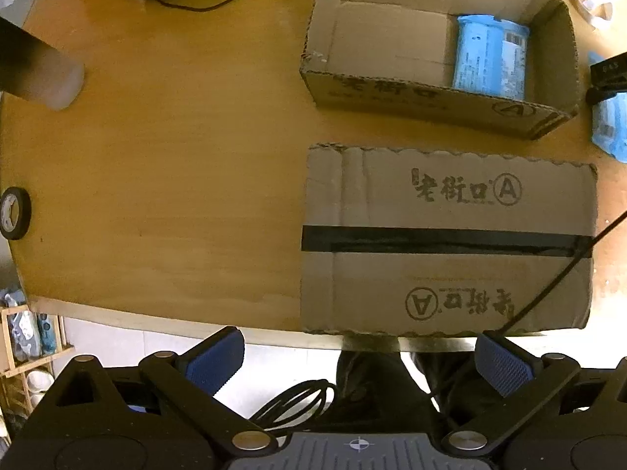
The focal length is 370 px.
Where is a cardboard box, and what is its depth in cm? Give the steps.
Position in the image: (417, 243)
Edge pixels: (443, 335), (452, 153)
Size in pixels = √((452 - 443)² + (335 - 153)²) = 182 px
Physical size ≈ 12.6 cm
Distance from the camera = focal length × physical size / size in pixels = 370 × 12.6 / 182 = 25.6 cm
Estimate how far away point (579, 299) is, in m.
0.243
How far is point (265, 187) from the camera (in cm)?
32.9
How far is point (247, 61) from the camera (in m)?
0.326
